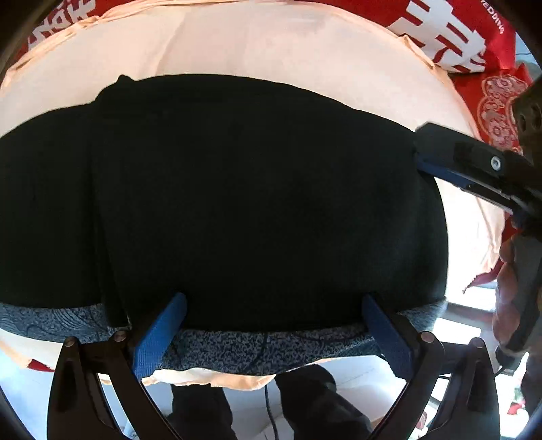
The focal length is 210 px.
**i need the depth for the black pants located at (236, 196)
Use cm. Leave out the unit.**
10.7

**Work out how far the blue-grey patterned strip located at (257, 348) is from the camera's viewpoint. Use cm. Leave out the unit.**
10.1

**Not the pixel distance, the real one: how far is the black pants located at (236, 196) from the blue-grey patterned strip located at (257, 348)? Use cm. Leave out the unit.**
8.3

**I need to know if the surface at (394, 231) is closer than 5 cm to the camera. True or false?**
false

